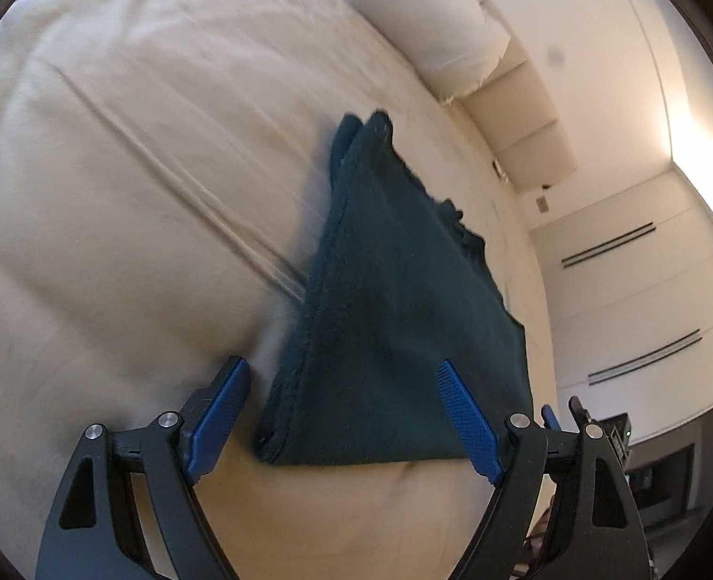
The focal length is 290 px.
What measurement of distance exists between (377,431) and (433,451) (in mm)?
69

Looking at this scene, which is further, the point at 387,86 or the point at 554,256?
the point at 554,256

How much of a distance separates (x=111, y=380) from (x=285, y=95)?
217 mm

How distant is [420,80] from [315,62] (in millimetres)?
704

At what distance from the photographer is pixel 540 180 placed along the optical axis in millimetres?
1809

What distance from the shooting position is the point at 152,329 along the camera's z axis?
0.085 m

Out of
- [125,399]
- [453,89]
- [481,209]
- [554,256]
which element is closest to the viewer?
[125,399]

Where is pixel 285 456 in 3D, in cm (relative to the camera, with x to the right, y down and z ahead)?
(-2.9, 7.0, 10.5)

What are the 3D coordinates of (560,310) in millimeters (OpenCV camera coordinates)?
(1621, 173, 1873)

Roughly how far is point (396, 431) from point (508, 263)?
0.650 m

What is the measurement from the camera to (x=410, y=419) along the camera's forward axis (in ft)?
0.552

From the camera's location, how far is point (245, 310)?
0.388 ft

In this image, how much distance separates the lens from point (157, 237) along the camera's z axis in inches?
3.66

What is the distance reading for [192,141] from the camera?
0.113 m

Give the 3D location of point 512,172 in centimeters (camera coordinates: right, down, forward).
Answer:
(115.3, -85.1, 177.7)

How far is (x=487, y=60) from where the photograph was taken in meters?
0.658

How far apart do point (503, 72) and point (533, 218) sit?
4.835 feet

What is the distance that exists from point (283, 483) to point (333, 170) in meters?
0.192

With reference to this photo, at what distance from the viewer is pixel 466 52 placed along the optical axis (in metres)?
0.643

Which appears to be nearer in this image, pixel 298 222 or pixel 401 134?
pixel 298 222

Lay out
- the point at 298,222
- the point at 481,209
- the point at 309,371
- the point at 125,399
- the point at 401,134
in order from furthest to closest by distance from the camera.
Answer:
the point at 481,209
the point at 401,134
the point at 298,222
the point at 309,371
the point at 125,399

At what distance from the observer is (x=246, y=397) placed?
105 millimetres

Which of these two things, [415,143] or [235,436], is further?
[415,143]
